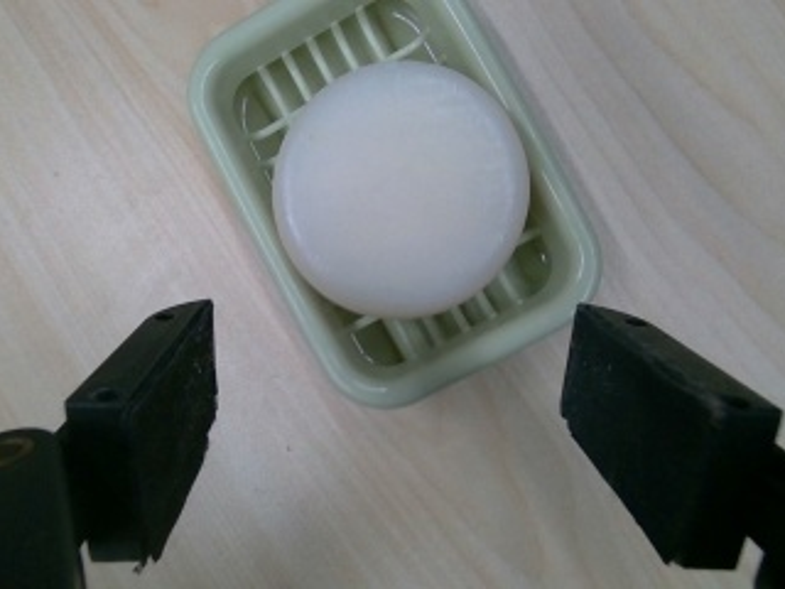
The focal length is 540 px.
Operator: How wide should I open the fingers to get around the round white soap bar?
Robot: 6.3 centimeters.
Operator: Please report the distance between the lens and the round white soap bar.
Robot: 12.9 centimeters.
